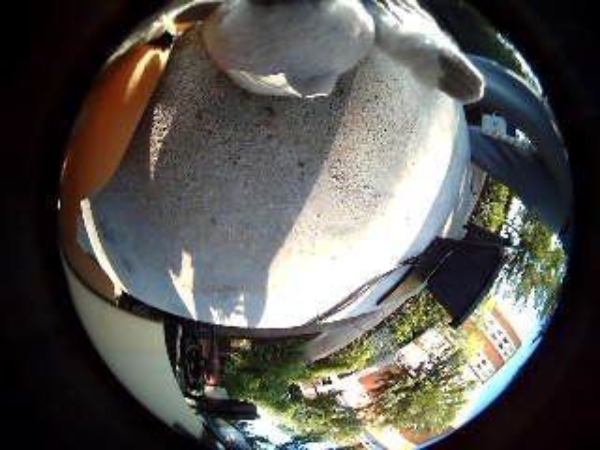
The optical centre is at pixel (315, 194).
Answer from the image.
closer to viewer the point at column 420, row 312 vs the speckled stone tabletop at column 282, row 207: the speckled stone tabletop at column 282, row 207
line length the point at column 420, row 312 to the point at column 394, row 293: 4325 millimetres
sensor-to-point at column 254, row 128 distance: 75 millimetres
